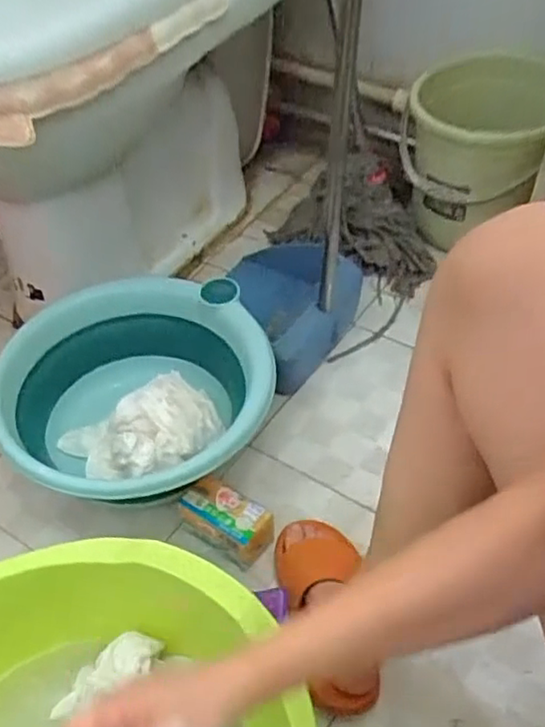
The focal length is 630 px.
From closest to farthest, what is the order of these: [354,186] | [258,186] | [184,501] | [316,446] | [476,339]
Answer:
[476,339], [184,501], [316,446], [354,186], [258,186]

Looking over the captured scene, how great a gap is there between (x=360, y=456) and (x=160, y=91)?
54.4cm

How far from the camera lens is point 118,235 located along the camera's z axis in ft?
3.388

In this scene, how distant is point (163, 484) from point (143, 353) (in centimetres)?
29.5

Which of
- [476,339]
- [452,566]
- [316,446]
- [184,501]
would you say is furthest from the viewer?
[316,446]

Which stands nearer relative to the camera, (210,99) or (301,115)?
(210,99)

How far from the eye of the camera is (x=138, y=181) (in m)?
1.000

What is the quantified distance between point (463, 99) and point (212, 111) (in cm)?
40.6

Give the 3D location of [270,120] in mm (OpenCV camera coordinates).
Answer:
(-13, -468, 1465)

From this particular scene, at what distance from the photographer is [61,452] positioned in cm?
88.5

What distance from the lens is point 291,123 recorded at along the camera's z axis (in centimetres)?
149.6

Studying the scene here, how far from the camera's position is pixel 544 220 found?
432 mm

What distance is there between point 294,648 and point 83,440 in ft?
1.986

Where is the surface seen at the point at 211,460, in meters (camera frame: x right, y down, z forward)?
(-0.073, 0.119, 0.733)

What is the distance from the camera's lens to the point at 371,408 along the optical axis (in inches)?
37.71

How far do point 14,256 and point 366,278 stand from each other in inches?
21.92

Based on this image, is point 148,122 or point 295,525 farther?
point 148,122

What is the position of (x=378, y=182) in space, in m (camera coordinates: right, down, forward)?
(0.178, -0.291, 1.228)

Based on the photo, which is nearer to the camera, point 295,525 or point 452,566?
point 452,566

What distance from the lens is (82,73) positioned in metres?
0.762

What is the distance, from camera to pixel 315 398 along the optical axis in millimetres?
953

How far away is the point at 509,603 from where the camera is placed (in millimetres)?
368

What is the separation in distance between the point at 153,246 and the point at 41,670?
0.719 metres
